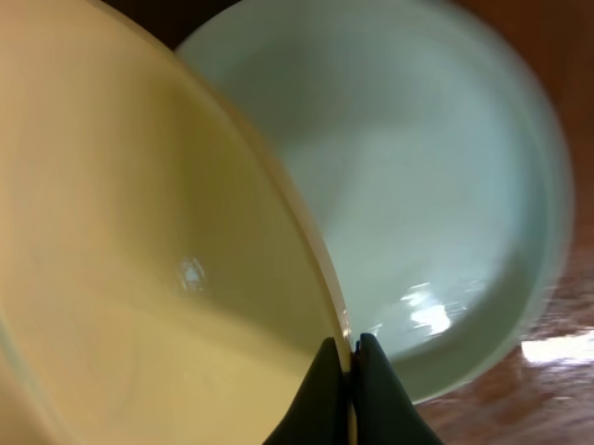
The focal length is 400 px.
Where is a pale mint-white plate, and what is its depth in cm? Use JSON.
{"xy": [387, 94], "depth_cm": 17.4}
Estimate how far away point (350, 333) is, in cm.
20.4
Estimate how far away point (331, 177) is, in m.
0.19
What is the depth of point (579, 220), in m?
0.17
